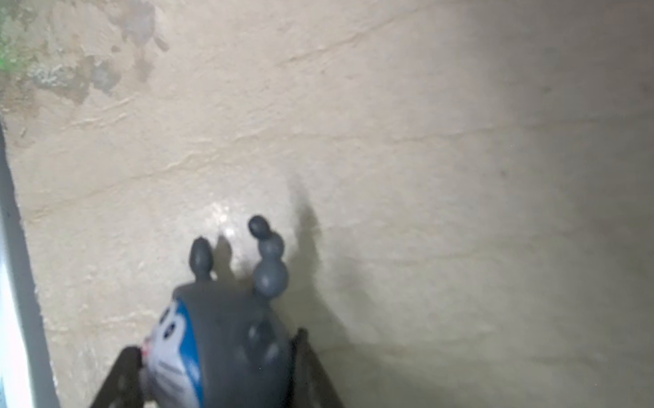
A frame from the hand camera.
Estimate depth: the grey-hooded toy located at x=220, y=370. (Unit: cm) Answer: 8.5cm
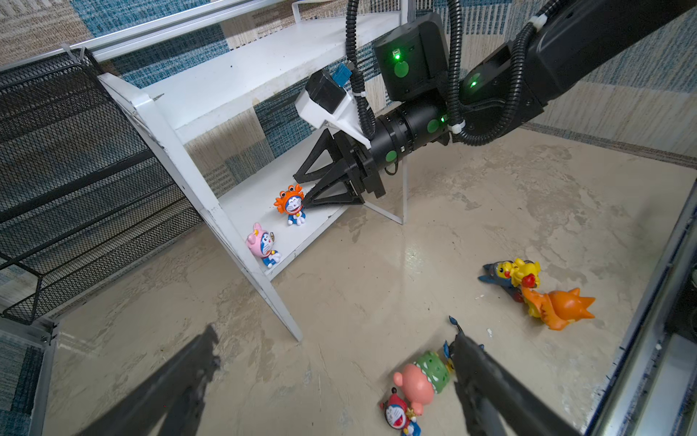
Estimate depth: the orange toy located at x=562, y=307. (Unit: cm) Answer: 31.4cm
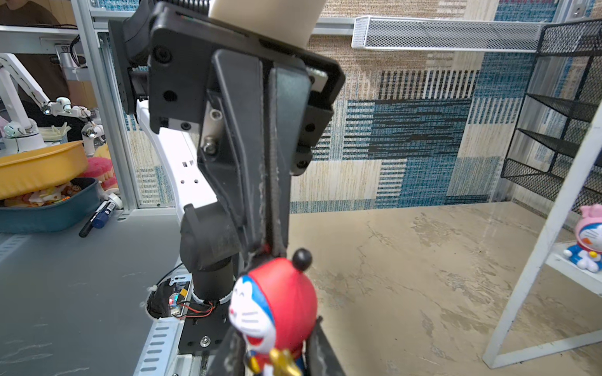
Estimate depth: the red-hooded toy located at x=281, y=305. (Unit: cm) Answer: 7.7cm
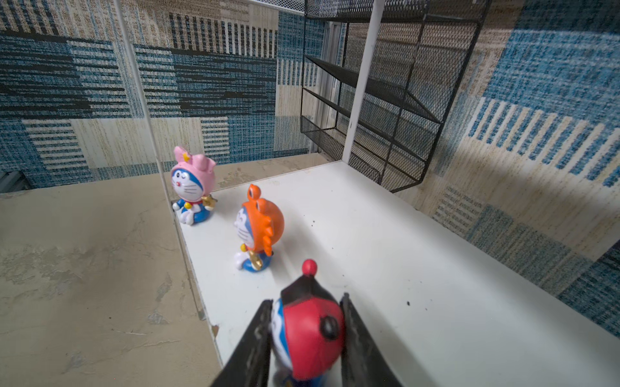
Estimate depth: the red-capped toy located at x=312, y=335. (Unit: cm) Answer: 6.9cm
